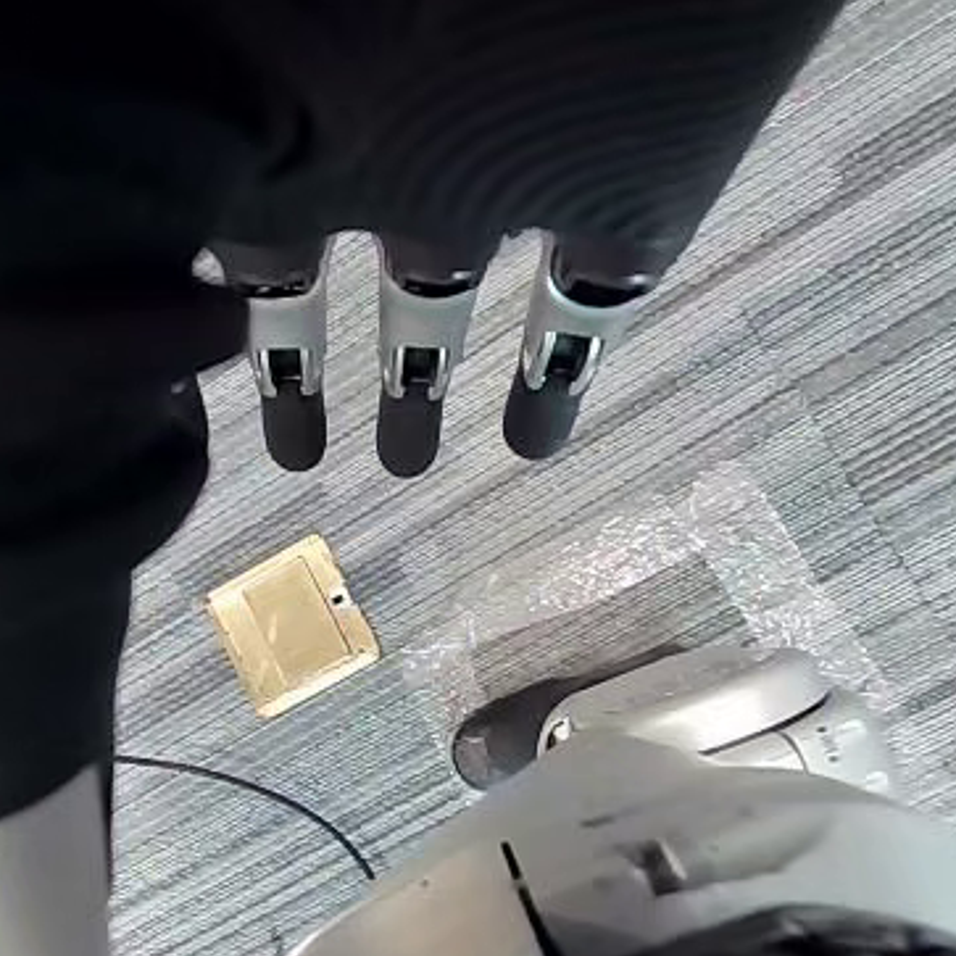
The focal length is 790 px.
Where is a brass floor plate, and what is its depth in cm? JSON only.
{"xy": [293, 625], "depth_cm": 63.0}
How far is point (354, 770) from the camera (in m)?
0.619
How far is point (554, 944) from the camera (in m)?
0.114
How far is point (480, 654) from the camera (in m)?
0.605
